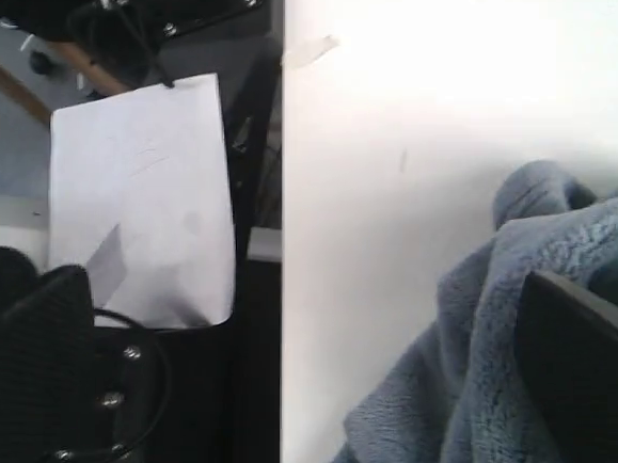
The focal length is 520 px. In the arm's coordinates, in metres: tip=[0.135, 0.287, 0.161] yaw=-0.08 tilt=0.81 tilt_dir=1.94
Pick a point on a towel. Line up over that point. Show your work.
Towel: pixel (512, 325)
Going straight down, the gripper lands at: (437, 362)
Error right in the image ≈ 0.043 m
Error up in the image ≈ 0.003 m
Image right, in the arm's axes = (cos(yaw), sin(yaw)) = (cos(-0.08), sin(-0.08)) = (0.997, -0.080)
Image up, in the arm's axes = (-sin(yaw), cos(yaw)) = (0.080, 0.997)
Move = error right × image right + error up × image up = 0.043 × (0.997, -0.080) + 0.003 × (0.080, 0.997) = (0.043, 0.000) m
Target = tip + move = (0.135, 0.287) + (0.043, 0.000) = (0.178, 0.287) m
Length of the move = √(0.043² + 0.000²) = 0.043 m
Lined up before moving (within 0.02 m)? 0.043 ≥ 0.02, so no
